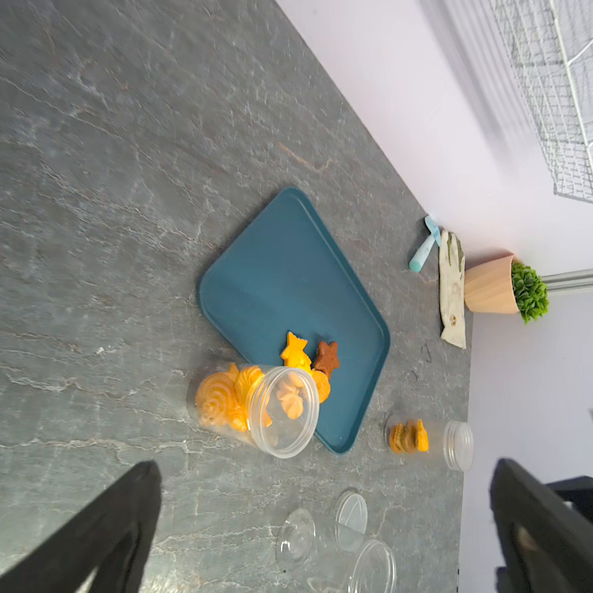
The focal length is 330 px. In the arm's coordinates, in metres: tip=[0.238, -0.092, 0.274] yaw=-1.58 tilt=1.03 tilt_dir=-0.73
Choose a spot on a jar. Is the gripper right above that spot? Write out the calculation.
Jar: at (255, 404)
Where the gripper would land: (79, 416)
Offset right in the image: about 0.081 m
Offset up in the image: about 0.009 m
Image right, in the arm's axes = (cos(yaw), sin(yaw)) = (cos(-1.58), sin(-1.58)) = (-0.009, -1.000)
Image up, in the arm's axes = (-sin(yaw), cos(yaw)) = (1.000, -0.009)
Move = offset right * image right + offset up * image up = 0.081 * (-0.009, -1.000) + 0.009 * (1.000, -0.009) = (0.008, -0.081) m
Goal = tip + move = (0.238, -0.092) + (0.008, -0.081) = (0.246, -0.173) m
Distance to move = sqrt(0.008^2 + (-0.081)^2) = 0.081 m
Lined up (within 0.02 m)? 0.081 >= 0.02, so no
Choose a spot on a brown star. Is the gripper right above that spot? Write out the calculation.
Brown star: at (328, 361)
Where the gripper would land: (79, 416)
Offset right in the image: about 0.266 m
Offset up in the image: about 0.046 m
Image right, in the arm's axes = (cos(yaw), sin(yaw)) = (cos(-1.58), sin(-1.58)) = (-0.009, -1.000)
Image up, in the arm's axes = (-sin(yaw), cos(yaw)) = (1.000, -0.009)
Move = offset right * image right + offset up * image up = 0.266 * (-0.009, -1.000) + 0.046 * (1.000, -0.009) = (0.044, -0.266) m
Goal = tip + move = (0.238, -0.092) + (0.044, -0.266) = (0.282, -0.358) m
Distance to move = sqrt(0.044^2 + (-0.266)^2) = 0.270 m
Lined up (within 0.02 m)? 0.270 >= 0.02, so no
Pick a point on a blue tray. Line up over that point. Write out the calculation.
Blue tray: at (281, 282)
Where the gripper would land: (79, 416)
Offset right in the image: about 0.196 m
Offset up in the image: about 0.137 m
Image right, in the arm's axes = (cos(yaw), sin(yaw)) = (cos(-1.58), sin(-1.58)) = (-0.009, -1.000)
Image up, in the arm's axes = (-sin(yaw), cos(yaw)) = (1.000, -0.009)
Move = offset right * image right + offset up * image up = 0.196 * (-0.009, -1.000) + 0.137 * (1.000, -0.009) = (0.135, -0.197) m
Goal = tip + move = (0.238, -0.092) + (0.135, -0.197) = (0.373, -0.289) m
Distance to move = sqrt(0.135^2 + (-0.197)^2) = 0.239 m
Lined up before moving (within 0.02 m)? 0.239 >= 0.02, so no
